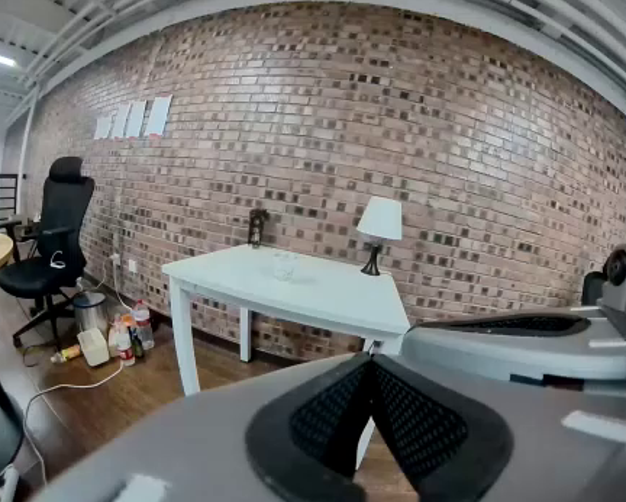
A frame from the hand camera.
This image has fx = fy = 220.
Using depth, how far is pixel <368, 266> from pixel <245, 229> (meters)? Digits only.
0.741
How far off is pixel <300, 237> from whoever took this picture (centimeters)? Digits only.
122.0
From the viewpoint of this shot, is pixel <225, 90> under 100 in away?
Yes.
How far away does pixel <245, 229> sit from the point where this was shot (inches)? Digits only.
51.2
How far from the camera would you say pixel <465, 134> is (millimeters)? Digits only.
913
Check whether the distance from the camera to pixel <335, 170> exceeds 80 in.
No.
